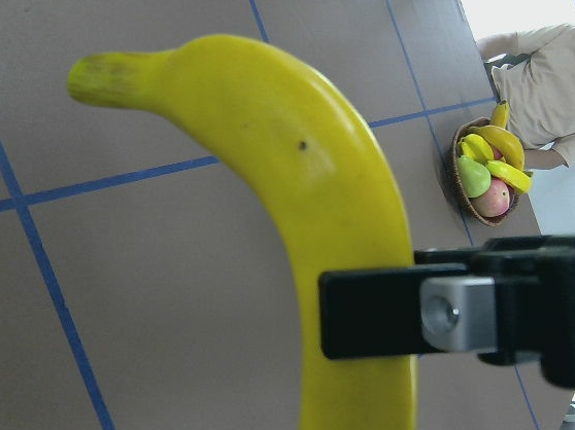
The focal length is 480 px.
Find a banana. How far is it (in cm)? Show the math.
Position in the image: (505, 141)
Edge pixels: (482, 126), (524, 159)
Size in pixels = sqrt((524 - 482)^2 + (159 - 126)^2) = 53 px
Physical size: about 12.1 cm
Depth = focal length * physical size / size in pixels = 480 * 12.1 / 53 = 109.6 cm
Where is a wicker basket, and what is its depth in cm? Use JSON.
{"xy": [454, 151], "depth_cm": 97.0}
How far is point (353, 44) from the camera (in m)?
0.866
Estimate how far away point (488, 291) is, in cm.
10.2
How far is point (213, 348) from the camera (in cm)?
53.8
